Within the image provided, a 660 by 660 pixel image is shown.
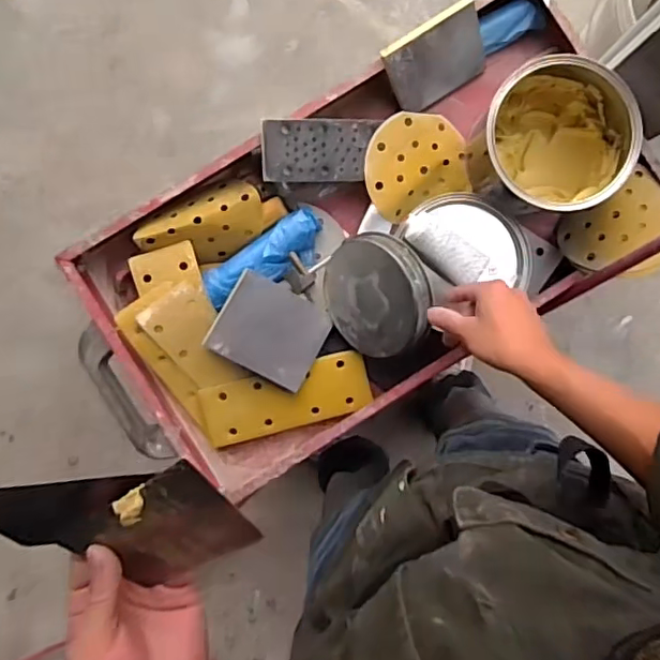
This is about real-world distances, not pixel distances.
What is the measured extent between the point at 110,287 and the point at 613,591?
24.31 inches

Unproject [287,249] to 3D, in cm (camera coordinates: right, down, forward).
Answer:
(-4.6, -9.8, 69.8)

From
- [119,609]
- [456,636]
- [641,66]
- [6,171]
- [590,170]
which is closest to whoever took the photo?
[456,636]

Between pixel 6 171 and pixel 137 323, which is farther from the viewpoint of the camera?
pixel 6 171

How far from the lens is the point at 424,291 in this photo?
0.61 m

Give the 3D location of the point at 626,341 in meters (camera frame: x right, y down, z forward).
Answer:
(0.685, 0.020, 1.341)

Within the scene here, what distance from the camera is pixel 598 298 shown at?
132.2cm

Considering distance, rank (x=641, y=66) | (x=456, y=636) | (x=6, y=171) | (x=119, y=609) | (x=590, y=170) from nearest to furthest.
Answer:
(x=456, y=636), (x=119, y=609), (x=641, y=66), (x=590, y=170), (x=6, y=171)

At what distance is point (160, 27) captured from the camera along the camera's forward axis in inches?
53.45

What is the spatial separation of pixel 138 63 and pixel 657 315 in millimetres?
1336

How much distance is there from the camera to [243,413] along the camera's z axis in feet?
2.41

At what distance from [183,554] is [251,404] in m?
0.36

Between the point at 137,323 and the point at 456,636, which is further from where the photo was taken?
the point at 137,323

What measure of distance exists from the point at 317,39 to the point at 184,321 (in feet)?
3.08

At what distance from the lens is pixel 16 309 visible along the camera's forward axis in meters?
1.47

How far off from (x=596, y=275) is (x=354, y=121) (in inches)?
12.75

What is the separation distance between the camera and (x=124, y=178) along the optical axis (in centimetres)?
142.4

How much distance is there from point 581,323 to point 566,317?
2.44 inches

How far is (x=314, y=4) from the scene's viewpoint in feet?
4.39

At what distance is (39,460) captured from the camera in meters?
1.46

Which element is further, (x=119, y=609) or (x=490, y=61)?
(x=490, y=61)

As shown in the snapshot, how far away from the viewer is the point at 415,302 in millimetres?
615

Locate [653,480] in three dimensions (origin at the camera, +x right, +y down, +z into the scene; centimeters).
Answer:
(22.5, 10.1, 41.3)
